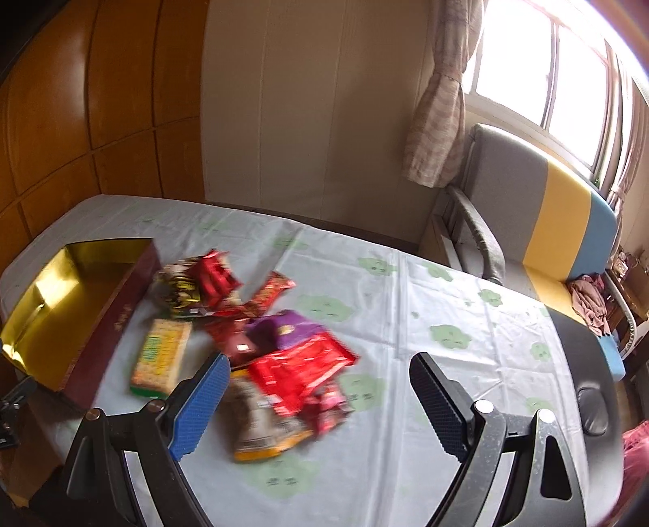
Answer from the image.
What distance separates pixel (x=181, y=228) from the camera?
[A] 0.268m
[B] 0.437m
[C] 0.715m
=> B
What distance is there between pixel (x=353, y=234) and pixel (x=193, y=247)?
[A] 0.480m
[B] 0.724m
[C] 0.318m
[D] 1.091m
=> D
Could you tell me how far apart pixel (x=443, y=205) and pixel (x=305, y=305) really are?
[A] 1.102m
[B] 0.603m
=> A
